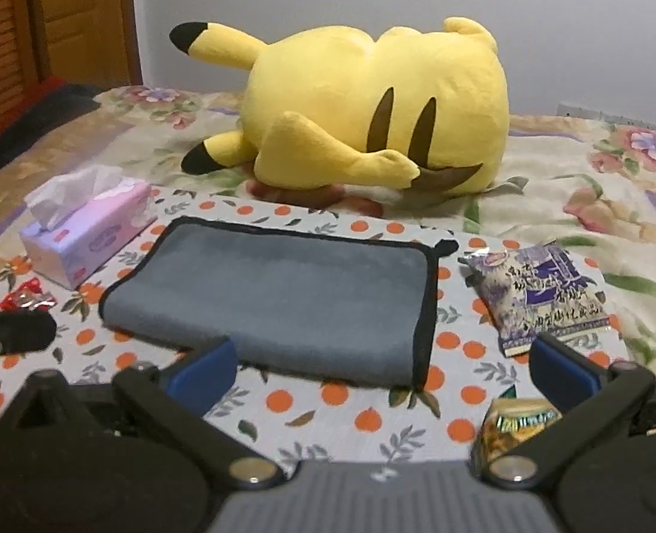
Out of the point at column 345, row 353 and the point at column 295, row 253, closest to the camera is the point at column 345, row 353.
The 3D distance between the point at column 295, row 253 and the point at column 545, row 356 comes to 365 millimetres.
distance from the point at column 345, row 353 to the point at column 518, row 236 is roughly 309 millimetres
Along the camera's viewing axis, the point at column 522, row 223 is 542 millimetres out.
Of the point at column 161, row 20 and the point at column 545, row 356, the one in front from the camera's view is the point at column 545, row 356.
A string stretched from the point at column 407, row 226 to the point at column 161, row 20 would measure 1751 millimetres.
